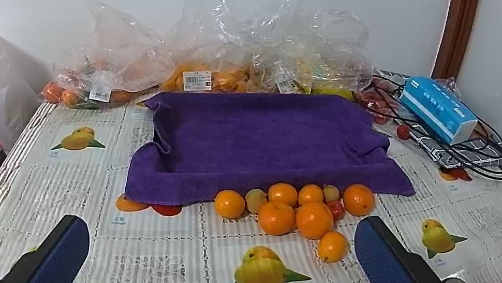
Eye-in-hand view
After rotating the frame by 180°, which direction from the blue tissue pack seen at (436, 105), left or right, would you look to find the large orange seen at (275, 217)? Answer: right
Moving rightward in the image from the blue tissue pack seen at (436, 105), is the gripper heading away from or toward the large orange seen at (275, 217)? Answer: away from
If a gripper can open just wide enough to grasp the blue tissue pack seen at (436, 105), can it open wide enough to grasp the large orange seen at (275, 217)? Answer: yes
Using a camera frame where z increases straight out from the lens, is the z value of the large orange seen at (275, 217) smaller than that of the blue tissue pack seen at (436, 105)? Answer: yes
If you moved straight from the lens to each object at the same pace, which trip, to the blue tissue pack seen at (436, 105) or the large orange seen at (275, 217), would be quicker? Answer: the large orange
